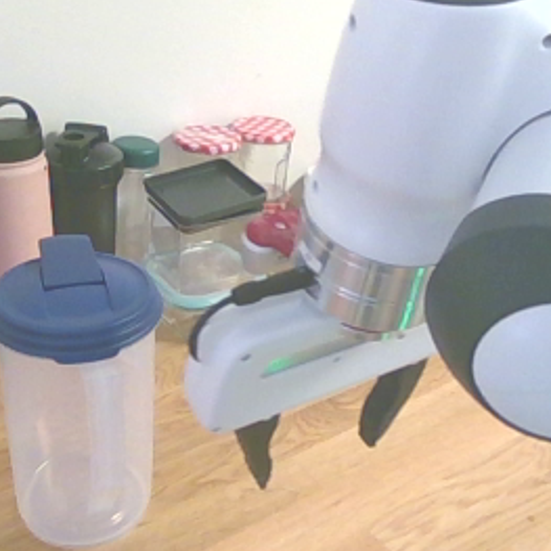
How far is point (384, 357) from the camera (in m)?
0.485
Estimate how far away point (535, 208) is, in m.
0.293
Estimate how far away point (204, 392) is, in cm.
44.2
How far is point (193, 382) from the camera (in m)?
0.452
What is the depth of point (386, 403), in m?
0.547
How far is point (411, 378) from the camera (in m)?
0.535
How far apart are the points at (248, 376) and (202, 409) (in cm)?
3.8
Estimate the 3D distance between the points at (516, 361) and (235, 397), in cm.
19.0
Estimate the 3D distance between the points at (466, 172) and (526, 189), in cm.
5.1
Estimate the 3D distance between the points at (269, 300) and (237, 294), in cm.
2.2
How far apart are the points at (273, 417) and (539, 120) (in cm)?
23.6
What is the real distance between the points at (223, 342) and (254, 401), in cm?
5.0
